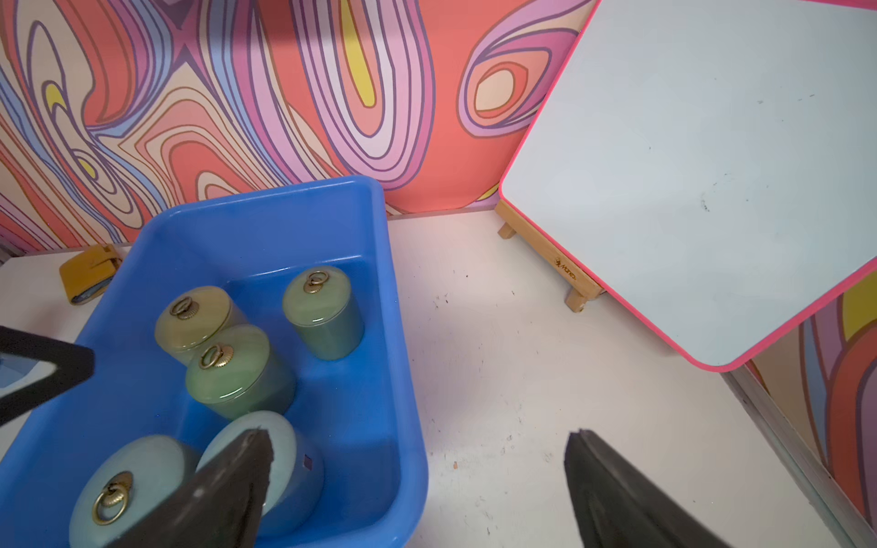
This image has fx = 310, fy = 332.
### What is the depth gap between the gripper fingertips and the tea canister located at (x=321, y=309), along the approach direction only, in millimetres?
It's 225 mm.

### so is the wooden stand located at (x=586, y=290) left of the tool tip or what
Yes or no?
No.

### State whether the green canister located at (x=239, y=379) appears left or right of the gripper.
From what I can see, left.

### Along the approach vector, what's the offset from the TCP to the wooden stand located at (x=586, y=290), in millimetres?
Roughly 278 mm.

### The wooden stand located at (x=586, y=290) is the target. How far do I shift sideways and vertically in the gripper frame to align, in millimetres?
The sideways and vertical offset from the gripper's axis to the wooden stand located at (x=586, y=290) is 202 mm right and 104 mm down.

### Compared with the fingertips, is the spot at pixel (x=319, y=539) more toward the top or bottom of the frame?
The spot at pixel (x=319, y=539) is closer to the bottom edge than the fingertips.

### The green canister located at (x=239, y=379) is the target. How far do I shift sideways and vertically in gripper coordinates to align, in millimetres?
It's 180 mm left and 130 mm down in the gripper's frame.

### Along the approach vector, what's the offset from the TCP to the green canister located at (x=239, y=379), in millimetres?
About 158 mm along the axis.

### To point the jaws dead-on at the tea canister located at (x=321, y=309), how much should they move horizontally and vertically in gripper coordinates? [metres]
The in-plane displacement from the gripper axis to the tea canister located at (x=321, y=309) amounts to 0.117 m left and 0.098 m down.

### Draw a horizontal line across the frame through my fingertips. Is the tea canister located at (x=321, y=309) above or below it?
The tea canister located at (x=321, y=309) appears above the fingertips in the frame.

